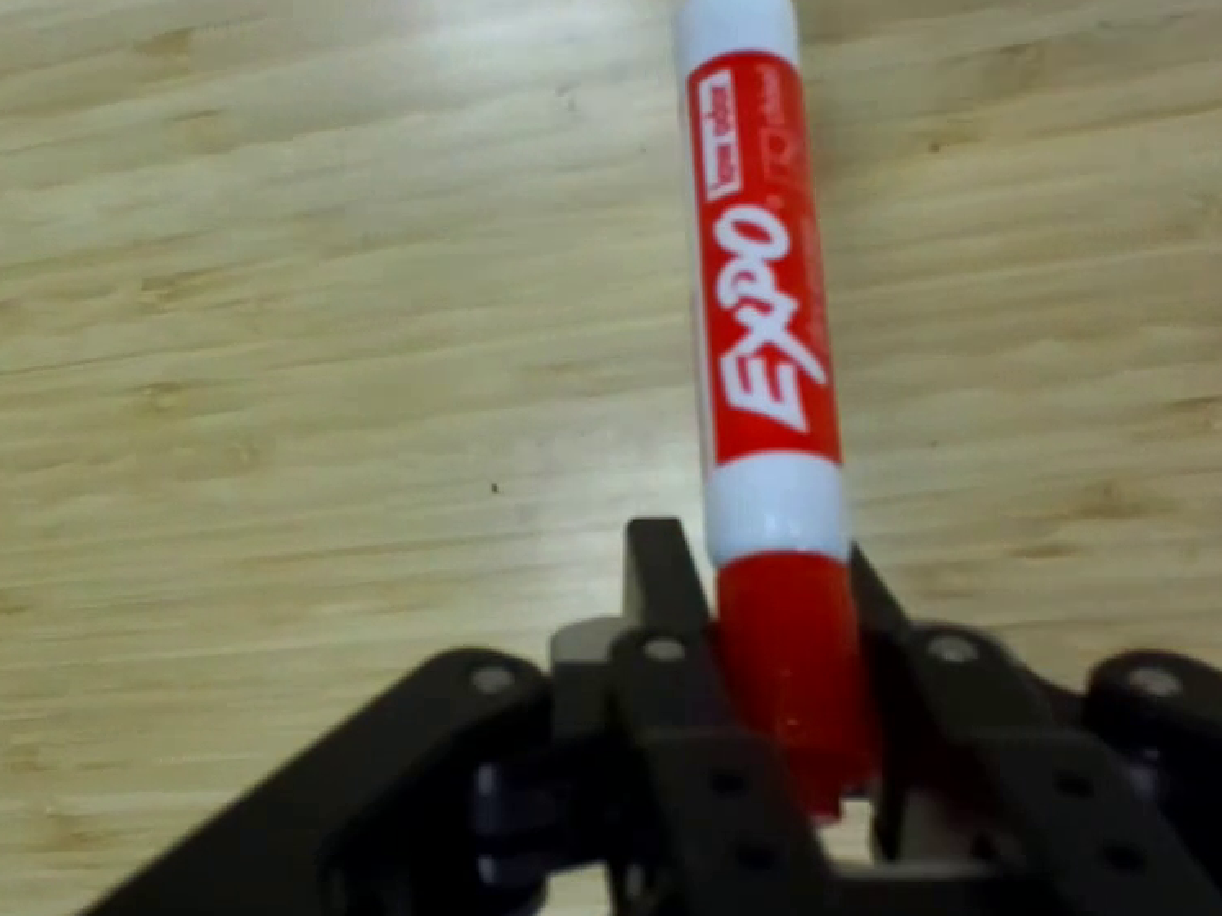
<question>How far away from the viewer does the marker sit in mm? Answer in JSON.</question>
<answer>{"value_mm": 155}</answer>
<question>Give me the width of the small red-and-white label at (758, 231), please. Answer in mm. Answer in JSON.</question>
<answer>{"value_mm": 16}</answer>
<question>What is the depth value of the small red-and-white label at (758, 231) in mm? Answer in JSON.</question>
<answer>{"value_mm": 163}</answer>
